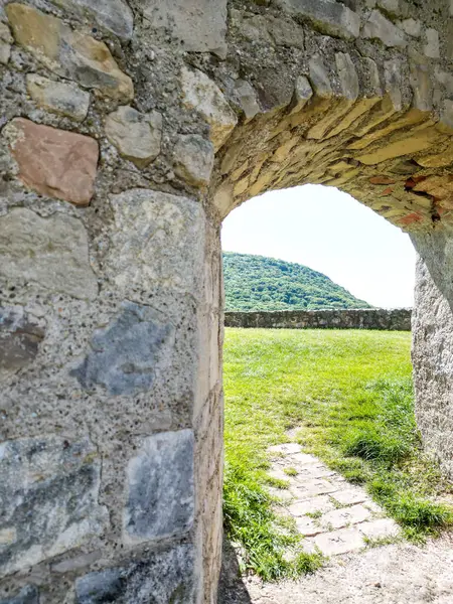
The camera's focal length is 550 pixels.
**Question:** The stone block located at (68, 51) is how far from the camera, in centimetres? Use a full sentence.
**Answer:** Looking through the camera, the stone block located at (68, 51) is about 177.5 centimetres away.

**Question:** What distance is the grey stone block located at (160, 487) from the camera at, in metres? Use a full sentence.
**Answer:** From where the picture was taken, the grey stone block located at (160, 487) is about 1.868 metres away.

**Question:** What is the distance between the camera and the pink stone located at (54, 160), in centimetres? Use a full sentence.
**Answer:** In this image, the depth of the pink stone located at (54, 160) is roughly 174.9 centimetres.

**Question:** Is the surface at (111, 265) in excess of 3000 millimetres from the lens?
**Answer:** no

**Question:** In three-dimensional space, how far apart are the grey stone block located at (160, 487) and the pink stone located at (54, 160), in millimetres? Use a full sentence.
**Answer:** The grey stone block located at (160, 487) and the pink stone located at (54, 160) sit about 1136 millimetres from each other.

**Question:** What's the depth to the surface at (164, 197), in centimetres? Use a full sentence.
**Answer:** The surface at (164, 197) sits 192.5 centimetres from the camera.

